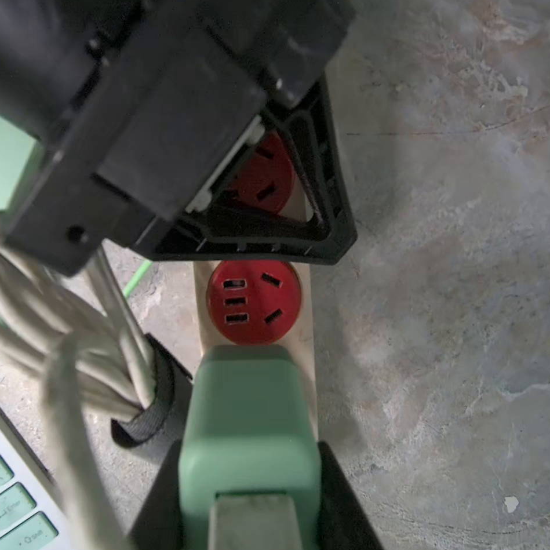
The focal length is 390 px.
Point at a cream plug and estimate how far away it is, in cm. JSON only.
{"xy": [254, 538], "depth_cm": 6.1}
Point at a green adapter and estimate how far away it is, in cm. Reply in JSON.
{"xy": [248, 418], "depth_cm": 7.6}
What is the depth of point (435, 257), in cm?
18.8
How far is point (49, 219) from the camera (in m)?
0.06
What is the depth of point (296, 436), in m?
0.07
